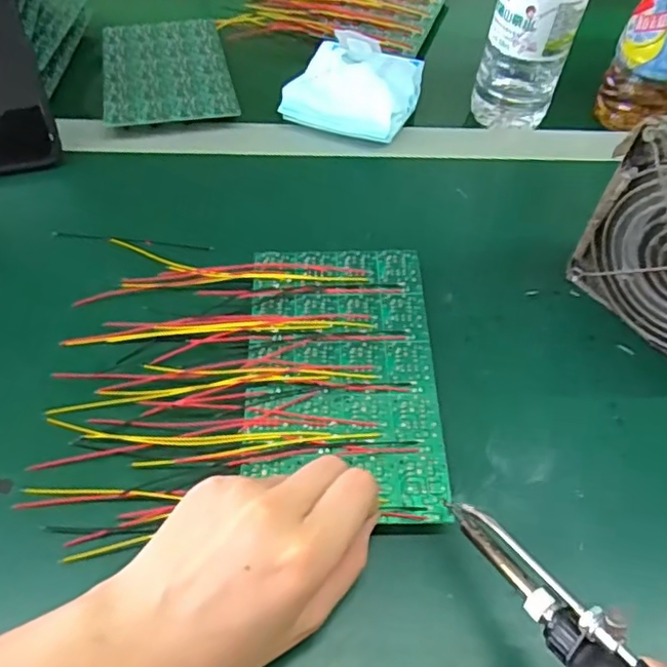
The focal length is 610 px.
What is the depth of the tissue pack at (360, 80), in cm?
48.6
